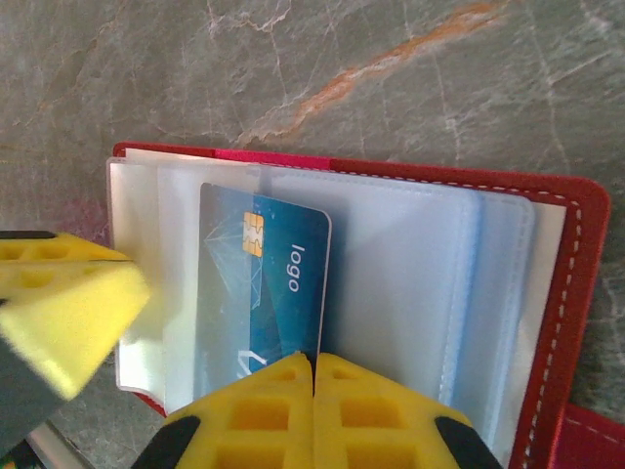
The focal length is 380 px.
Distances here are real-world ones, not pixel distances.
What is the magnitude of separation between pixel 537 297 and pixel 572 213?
16 mm

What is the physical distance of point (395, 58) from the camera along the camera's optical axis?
0.088 m

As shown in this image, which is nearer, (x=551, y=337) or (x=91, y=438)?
(x=551, y=337)

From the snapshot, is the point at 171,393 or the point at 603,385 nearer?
the point at 603,385

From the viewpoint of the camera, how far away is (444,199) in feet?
0.242

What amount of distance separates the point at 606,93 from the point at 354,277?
0.058 meters

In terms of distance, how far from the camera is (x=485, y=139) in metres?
0.077

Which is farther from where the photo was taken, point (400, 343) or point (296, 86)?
point (296, 86)

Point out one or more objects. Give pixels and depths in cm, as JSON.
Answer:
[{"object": "credit card", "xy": [264, 274], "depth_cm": 9.8}]

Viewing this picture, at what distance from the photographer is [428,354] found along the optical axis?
7.8 centimetres

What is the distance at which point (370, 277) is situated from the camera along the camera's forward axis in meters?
0.084

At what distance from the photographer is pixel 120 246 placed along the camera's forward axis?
0.467 feet

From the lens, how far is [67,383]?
0.355 feet

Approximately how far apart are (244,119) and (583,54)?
87mm

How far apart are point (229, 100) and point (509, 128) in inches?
3.30

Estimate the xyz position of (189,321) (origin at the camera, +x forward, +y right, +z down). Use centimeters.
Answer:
(12.6, -4.2, 3.0)

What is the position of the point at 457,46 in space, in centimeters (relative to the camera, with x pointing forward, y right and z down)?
(8.0, 3.0, -3.9)

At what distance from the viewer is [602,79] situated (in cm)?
6.6
